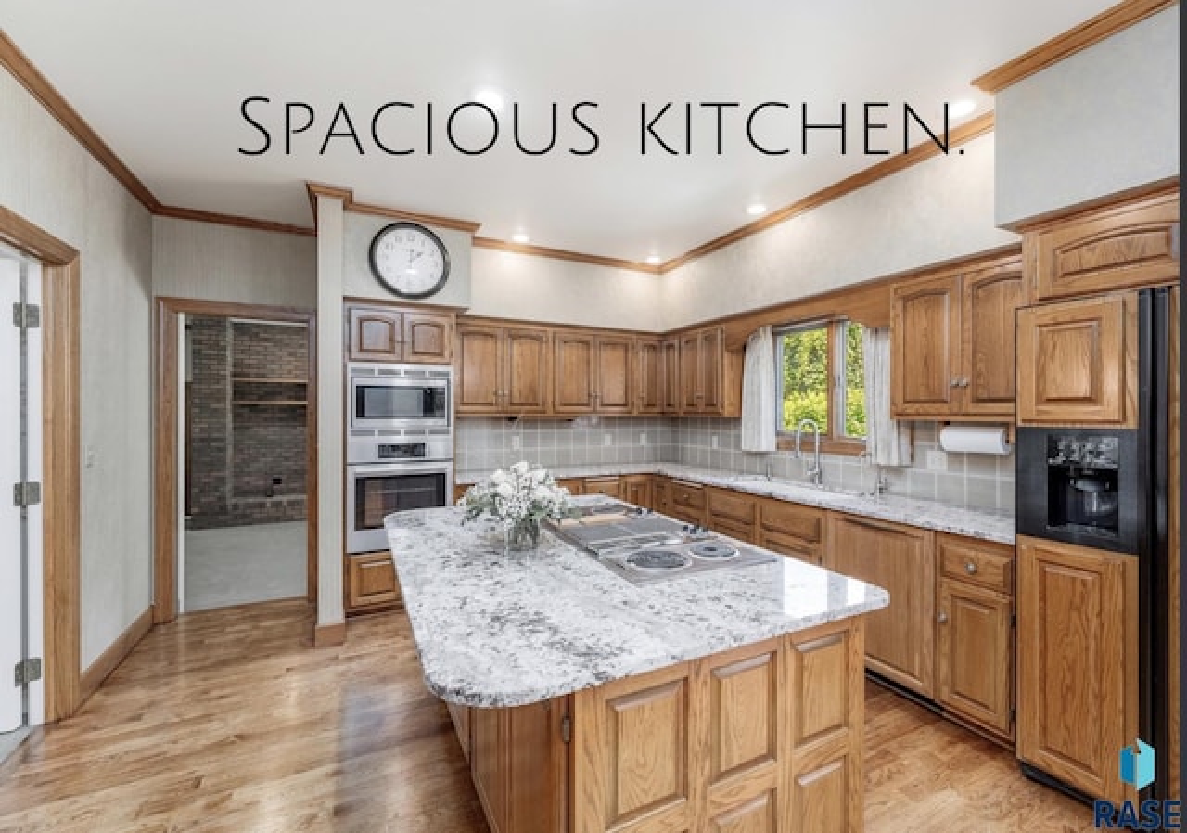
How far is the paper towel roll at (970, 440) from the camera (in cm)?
263.5
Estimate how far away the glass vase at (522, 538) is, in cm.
203.1
